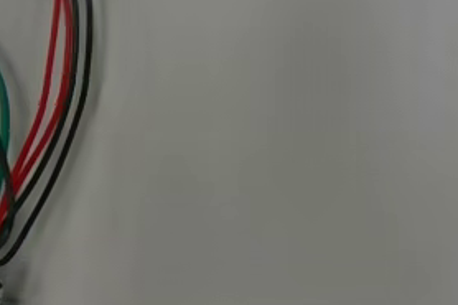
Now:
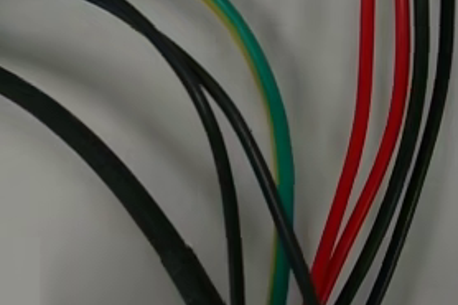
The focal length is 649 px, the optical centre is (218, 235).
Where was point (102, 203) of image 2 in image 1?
out of view
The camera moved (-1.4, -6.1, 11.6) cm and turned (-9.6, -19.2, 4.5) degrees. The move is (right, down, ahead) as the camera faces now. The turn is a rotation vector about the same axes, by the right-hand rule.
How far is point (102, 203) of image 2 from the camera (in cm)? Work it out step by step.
In image 1: out of view, so can't triangulate
Depth by eye ≈ 12.7 cm
